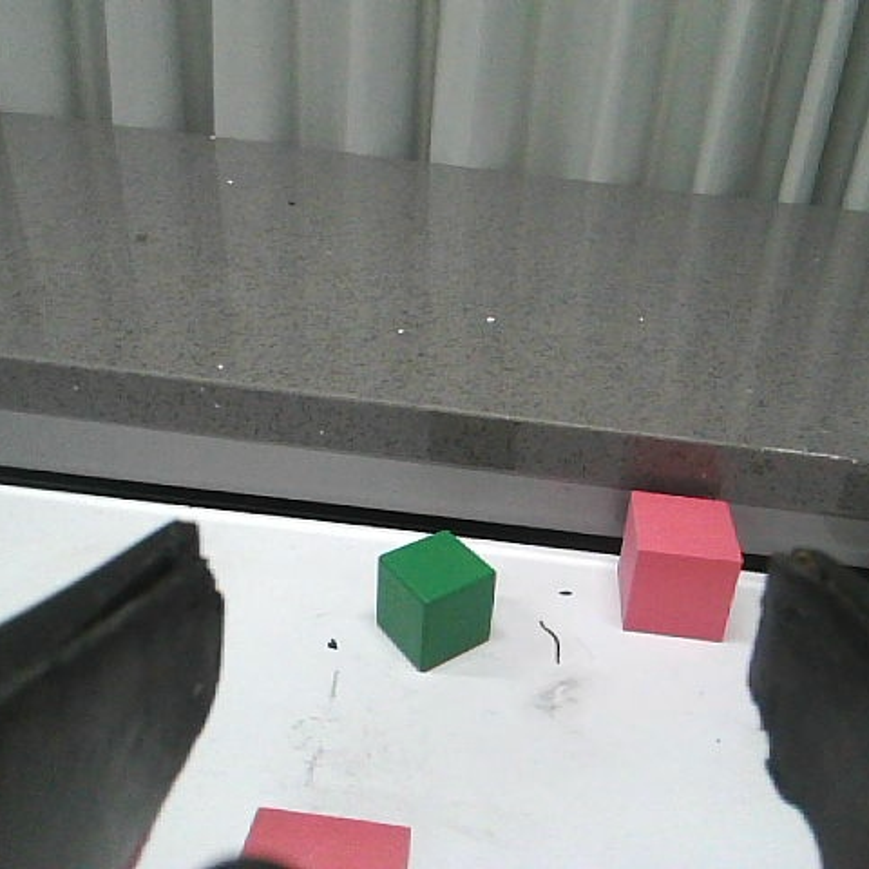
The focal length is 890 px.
- If the green cube at (435, 587) rolls and bumps the red block at (679, 565), does the red block at (679, 565) get pushed right or left as the camera sees it?
- right
- If the image were rotated by four quarter turns, would the red block at (679, 565) sit on the left or right?
- right
